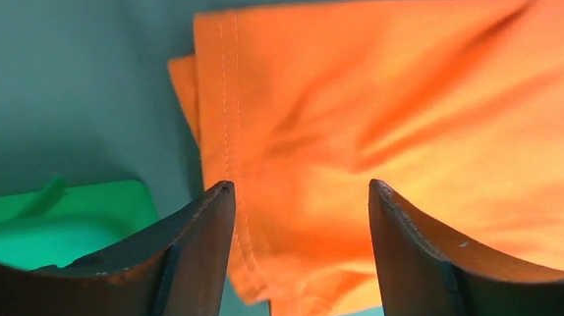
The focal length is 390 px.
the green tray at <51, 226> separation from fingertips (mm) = 92
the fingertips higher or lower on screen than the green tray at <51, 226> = higher
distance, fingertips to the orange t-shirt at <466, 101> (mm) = 96
